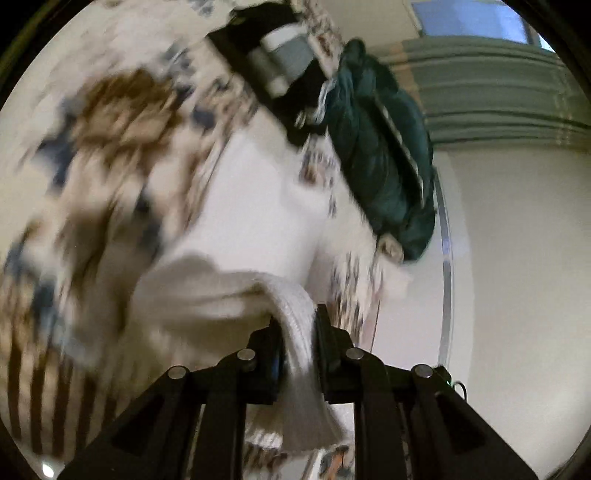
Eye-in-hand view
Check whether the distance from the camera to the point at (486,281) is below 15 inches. Nope.
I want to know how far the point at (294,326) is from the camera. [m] 0.091
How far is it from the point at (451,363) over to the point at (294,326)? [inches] 37.4
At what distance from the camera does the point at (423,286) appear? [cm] 92.5
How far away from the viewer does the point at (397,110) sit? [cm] 54.8
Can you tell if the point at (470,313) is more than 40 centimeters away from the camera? Yep.
